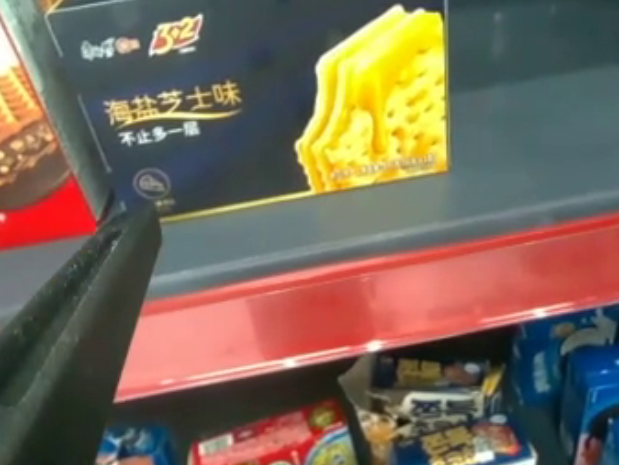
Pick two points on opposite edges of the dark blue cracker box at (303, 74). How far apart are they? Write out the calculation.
True size ≈ 15.3 cm
Opposite edges: (85, 112), (447, 50)
Size in the image = √((447 - 85)² + (112 - 50)²) = 367 px
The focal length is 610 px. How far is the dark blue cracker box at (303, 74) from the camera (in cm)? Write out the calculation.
Depth = focal length · true size / size in the image = 610 · 15.3 / 367 = 25.4 cm
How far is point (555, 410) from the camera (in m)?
0.603
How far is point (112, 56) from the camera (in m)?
0.236
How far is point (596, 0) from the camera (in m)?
0.457
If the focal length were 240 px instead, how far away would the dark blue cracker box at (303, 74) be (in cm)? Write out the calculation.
Depth = focal length · true size / size in the image = 240 · 15.3 / 367 = 10.0 cm
